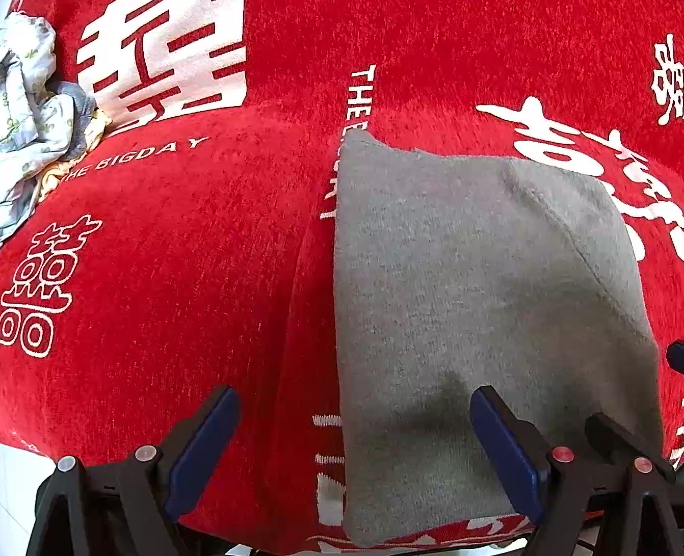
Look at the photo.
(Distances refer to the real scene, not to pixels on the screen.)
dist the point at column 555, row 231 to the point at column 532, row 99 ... 13.5 inches
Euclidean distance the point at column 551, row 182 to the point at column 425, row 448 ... 8.6 inches
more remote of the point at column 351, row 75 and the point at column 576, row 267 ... The point at column 351, row 75
